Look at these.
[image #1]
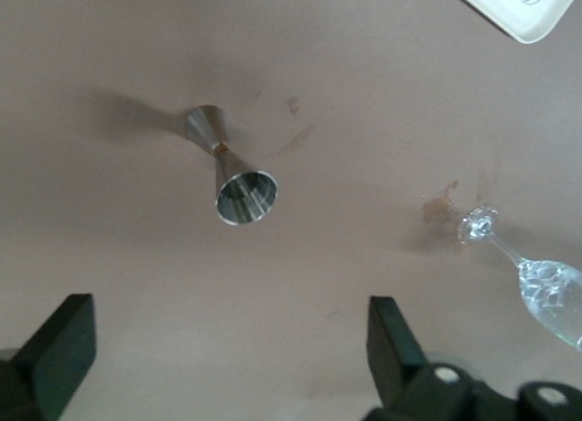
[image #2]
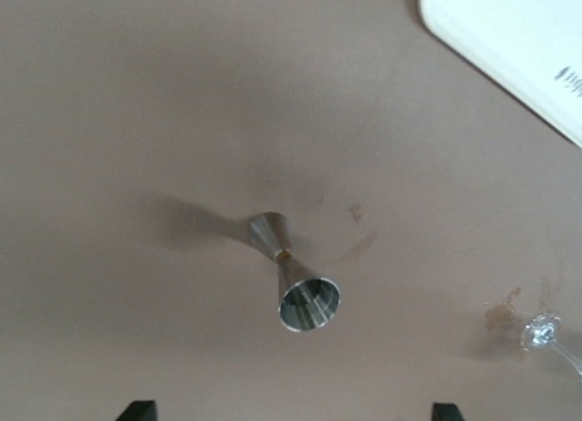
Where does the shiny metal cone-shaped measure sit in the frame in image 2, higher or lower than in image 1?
Lower

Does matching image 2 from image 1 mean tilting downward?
No

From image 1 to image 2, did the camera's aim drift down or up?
Up

